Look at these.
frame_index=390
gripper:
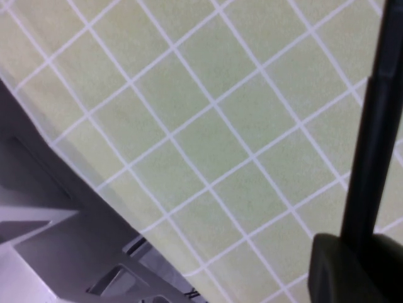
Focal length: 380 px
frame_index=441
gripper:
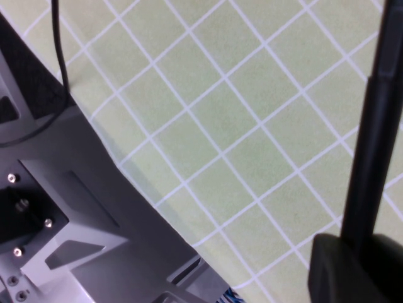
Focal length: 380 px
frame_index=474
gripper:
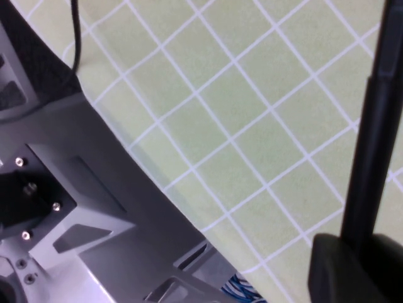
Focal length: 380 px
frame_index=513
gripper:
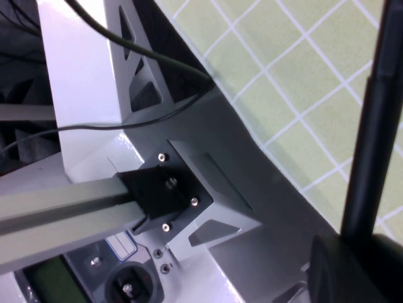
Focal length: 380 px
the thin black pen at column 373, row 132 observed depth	8.8 cm
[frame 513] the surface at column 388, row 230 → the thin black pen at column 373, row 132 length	20.9 cm
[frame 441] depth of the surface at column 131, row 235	52.2 cm
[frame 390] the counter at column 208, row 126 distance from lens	25.6 cm
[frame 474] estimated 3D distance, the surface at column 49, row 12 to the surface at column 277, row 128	19.4 cm
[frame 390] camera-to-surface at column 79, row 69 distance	25.4 cm
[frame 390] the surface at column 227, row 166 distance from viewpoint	26.2 cm
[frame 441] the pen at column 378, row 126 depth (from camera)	8.8 cm
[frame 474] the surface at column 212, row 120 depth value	28.7 cm
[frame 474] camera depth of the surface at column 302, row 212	28.9 cm
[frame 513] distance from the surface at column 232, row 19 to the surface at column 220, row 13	1.1 cm
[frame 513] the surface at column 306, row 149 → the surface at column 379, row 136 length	19.8 cm
